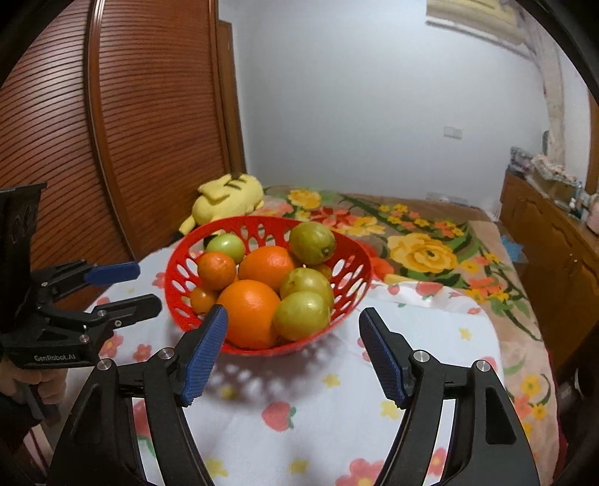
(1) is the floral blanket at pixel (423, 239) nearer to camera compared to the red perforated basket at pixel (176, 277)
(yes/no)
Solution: no
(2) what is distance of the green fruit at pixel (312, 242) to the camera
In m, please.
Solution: 0.278 metres
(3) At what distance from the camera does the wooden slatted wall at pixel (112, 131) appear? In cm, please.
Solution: 54.3 centimetres
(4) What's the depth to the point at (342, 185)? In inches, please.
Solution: 80.5 inches
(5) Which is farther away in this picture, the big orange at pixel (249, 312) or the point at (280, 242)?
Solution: the point at (280, 242)
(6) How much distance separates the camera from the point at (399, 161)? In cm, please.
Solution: 170.9 centimetres
